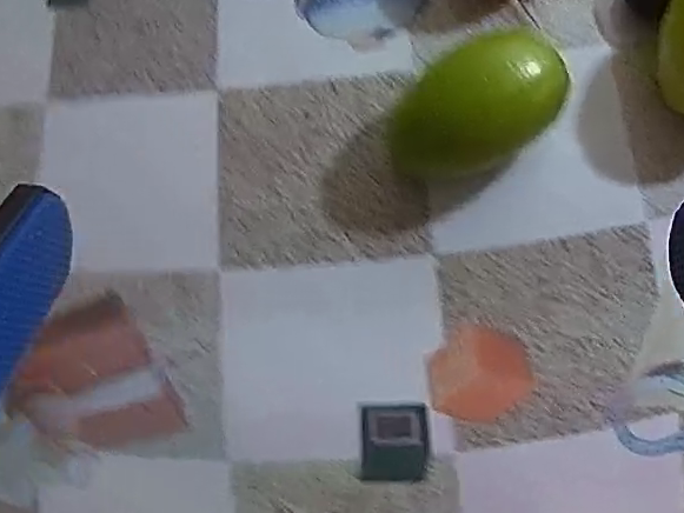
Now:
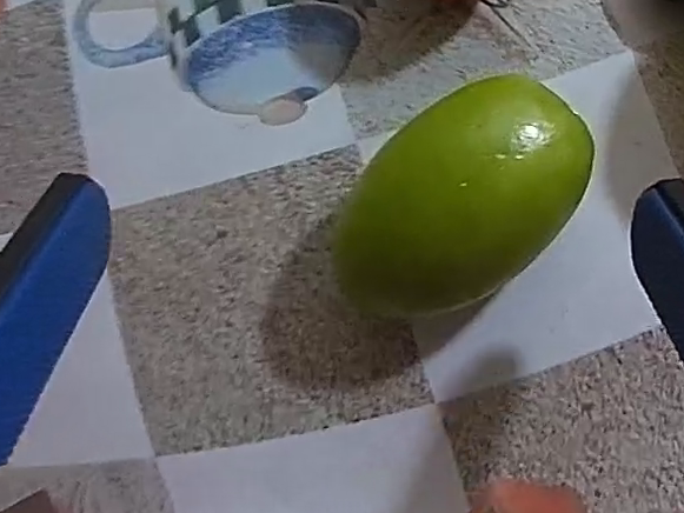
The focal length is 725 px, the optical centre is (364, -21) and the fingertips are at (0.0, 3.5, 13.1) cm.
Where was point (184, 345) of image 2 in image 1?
[262, 187]
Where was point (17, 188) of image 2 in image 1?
[156, 65]
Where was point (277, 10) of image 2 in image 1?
out of view
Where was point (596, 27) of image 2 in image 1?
[587, 26]
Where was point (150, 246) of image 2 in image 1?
[252, 116]
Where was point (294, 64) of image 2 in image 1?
[380, 13]
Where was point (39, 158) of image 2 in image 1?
[179, 46]
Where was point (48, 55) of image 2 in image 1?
out of view
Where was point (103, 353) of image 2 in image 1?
[199, 187]
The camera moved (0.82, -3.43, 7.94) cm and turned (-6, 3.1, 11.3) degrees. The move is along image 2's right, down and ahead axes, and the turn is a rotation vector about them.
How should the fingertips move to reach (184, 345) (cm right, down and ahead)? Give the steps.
In image 1: (262, 187)
Lens distortion: too large to triangulate
Depth: about 14.7 cm
Right of the camera: about -4.1 cm
Down from the camera: about 8.4 cm
Offset = (right, down, depth) - fingertips = (-4.1, 8.4, 14.7) - (0.0, 3.5, 13.1) = (-4.1, 4.9, 1.6) cm
Between the fingers? no
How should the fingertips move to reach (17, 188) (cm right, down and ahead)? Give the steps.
In image 1: (156, 65)
Lens distortion: too large to triangulate
Depth: about 16.6 cm
Right of the camera: about -9.0 cm
Down from the camera: about 5.4 cm
Offset = (right, down, depth) - fingertips = (-9.0, 5.4, 16.6) - (0.0, 3.5, 13.1) = (-9.0, 1.9, 3.5) cm
Between the fingers? no
